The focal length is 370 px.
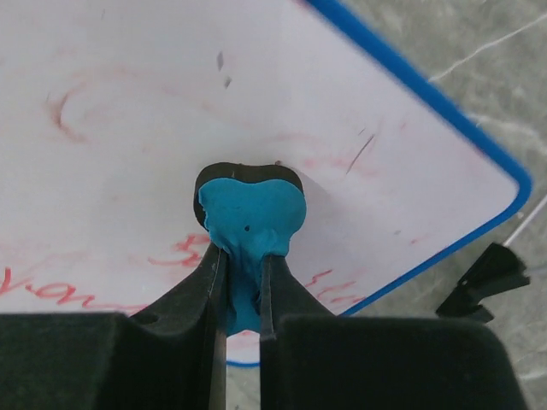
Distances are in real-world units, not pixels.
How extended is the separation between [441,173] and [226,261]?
79 millimetres

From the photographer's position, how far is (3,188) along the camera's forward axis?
5.15 inches

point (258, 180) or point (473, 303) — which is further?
point (473, 303)

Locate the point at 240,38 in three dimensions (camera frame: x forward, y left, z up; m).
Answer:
(0.100, 0.009, 0.045)

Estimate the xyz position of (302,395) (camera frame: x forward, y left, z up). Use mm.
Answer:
(31, -2, -16)

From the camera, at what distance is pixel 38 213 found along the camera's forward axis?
5.49 inches

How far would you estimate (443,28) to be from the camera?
0.903 ft

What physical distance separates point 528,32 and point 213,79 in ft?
0.96

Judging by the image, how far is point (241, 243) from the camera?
0.411ft

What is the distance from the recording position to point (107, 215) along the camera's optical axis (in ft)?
0.47

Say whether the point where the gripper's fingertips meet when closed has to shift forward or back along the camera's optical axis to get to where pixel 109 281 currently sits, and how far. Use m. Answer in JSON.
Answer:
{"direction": "forward", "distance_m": 0.019}

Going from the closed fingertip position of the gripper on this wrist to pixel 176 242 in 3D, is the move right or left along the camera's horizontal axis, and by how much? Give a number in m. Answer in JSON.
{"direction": "left", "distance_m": 0.031}

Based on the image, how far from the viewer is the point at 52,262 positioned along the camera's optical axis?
157 millimetres

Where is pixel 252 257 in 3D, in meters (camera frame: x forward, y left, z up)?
(0.125, 0.007, -0.018)

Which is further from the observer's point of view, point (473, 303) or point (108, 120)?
point (473, 303)

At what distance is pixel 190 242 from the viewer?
0.510 ft

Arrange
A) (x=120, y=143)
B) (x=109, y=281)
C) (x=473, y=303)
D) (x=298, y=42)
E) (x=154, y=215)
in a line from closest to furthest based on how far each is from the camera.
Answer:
(x=298, y=42) < (x=120, y=143) < (x=154, y=215) < (x=109, y=281) < (x=473, y=303)

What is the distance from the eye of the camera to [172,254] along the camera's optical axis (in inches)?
6.29

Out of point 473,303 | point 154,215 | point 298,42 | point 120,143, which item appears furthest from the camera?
point 473,303

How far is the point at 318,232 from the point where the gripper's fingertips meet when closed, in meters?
0.03

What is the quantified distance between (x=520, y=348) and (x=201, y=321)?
32.5cm

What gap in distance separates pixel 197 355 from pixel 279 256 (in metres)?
0.06

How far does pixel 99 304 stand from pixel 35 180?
7.5 centimetres

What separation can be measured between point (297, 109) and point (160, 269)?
97 mm

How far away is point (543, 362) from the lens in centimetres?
30.4

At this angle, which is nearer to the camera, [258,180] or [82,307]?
[258,180]

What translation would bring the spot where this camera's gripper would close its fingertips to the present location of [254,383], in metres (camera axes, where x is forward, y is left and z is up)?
(0.120, 0.005, -0.112)
